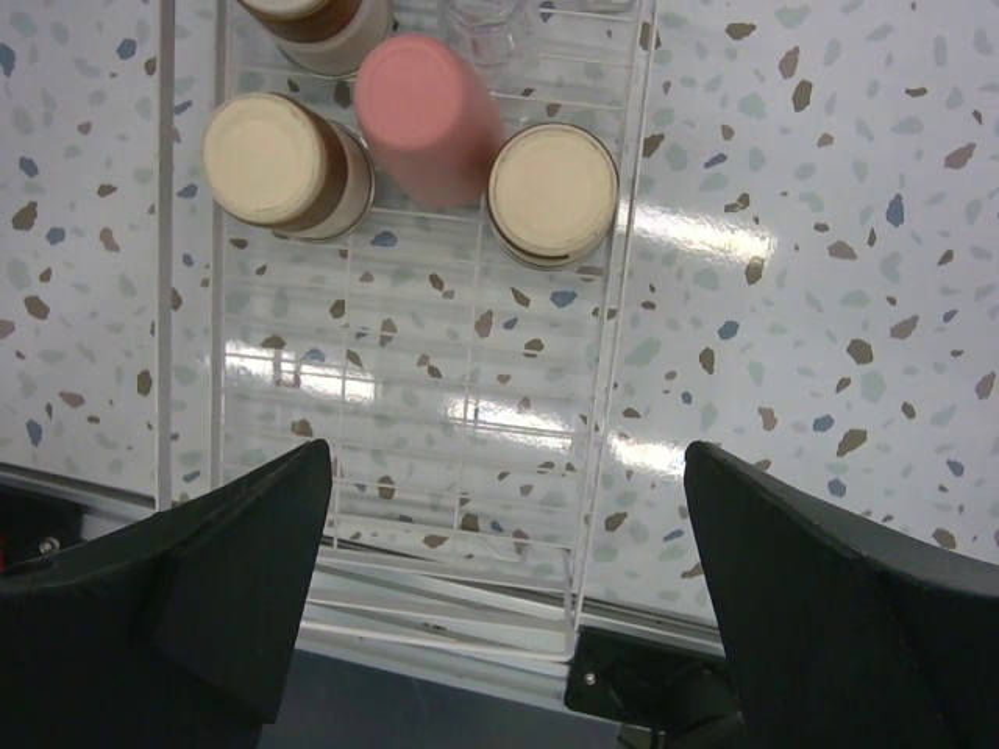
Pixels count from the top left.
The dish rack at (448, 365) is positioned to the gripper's left.
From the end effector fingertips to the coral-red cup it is 8 inches.
